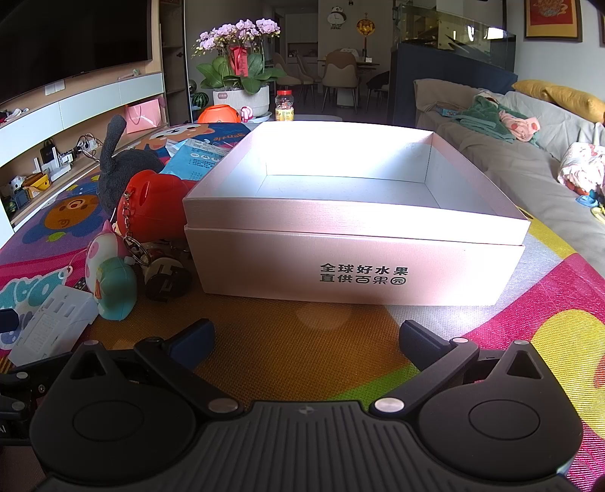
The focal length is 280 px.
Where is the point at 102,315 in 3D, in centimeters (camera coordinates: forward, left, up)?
(14.0, 12.7, -3.7)

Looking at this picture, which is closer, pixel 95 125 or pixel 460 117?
pixel 460 117

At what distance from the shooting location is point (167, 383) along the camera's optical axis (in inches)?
2.48

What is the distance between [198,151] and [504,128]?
133.0 centimetres

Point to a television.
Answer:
(76, 42)

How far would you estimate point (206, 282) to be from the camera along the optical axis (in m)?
0.168

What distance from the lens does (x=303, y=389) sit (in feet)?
0.414

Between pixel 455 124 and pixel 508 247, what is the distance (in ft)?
4.170

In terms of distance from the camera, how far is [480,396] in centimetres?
5.2

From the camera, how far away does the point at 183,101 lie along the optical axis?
229.9cm

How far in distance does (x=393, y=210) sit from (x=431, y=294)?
0.065 meters

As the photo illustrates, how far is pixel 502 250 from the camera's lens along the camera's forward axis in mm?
133

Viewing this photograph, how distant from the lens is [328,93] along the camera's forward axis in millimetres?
3500

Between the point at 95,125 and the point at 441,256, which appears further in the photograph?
the point at 95,125

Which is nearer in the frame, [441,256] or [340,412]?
[340,412]

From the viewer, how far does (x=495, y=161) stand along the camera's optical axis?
2.396 ft

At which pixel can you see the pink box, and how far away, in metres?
(356, 261), 0.147 metres

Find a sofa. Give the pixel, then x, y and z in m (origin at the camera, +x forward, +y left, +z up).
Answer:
(504, 165), at (0.702, -0.630, 0.286)

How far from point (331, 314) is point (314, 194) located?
15.0 cm

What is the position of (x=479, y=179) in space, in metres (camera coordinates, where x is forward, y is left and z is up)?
(0.177, -0.130, 0.057)
